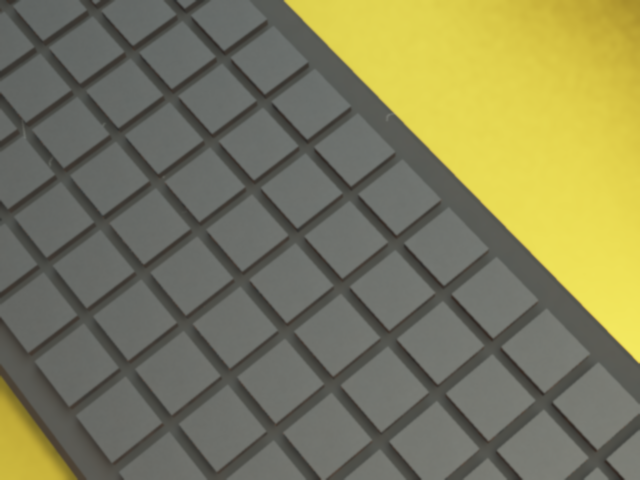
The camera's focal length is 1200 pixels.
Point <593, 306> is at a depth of 0.328 m.
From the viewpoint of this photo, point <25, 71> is 0.347 m away.
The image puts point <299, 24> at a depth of 0.351 m.
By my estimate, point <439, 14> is 0.365 m from the camera.
